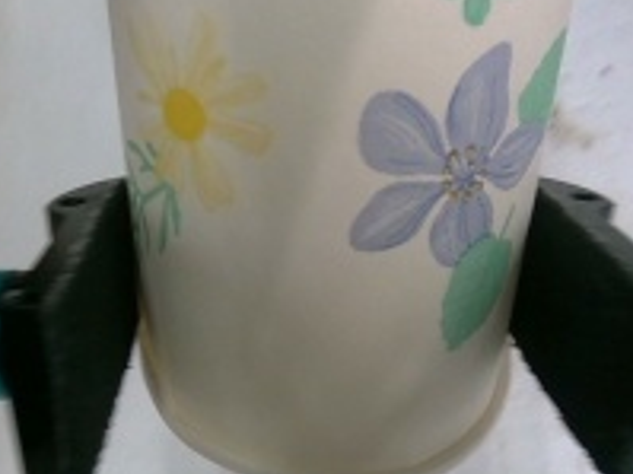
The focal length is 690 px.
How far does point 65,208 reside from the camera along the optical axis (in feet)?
0.317

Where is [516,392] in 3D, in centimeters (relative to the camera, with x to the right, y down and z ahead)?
(5.7, 4.5, 20.0)

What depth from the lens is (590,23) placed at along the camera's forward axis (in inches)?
9.48

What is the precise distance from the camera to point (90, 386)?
0.082 m

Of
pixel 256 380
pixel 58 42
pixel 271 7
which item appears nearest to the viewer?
pixel 271 7

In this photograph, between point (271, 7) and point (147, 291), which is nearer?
point (271, 7)

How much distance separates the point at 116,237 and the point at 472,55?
54 millimetres

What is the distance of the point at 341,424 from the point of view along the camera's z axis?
0.092 meters

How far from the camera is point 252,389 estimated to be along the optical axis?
3.59 inches

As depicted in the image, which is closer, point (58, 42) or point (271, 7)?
point (271, 7)

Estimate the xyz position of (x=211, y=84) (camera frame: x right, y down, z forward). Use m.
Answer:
(-0.011, -0.017, 0.075)

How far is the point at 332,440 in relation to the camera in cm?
9.3

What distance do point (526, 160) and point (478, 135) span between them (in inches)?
0.47

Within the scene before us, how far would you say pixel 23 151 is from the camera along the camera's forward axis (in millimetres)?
192

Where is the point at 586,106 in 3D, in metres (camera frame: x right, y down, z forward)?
(0.087, -0.042, 0.232)

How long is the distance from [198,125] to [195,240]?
0.015 meters

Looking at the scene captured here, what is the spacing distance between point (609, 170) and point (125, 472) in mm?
172

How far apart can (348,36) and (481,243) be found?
33 mm

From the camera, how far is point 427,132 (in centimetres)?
7.7

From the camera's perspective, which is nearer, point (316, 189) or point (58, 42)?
point (316, 189)

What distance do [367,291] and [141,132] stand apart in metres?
0.034

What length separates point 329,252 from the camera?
82 mm

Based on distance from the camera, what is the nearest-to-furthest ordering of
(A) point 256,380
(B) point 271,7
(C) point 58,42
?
1. (B) point 271,7
2. (A) point 256,380
3. (C) point 58,42
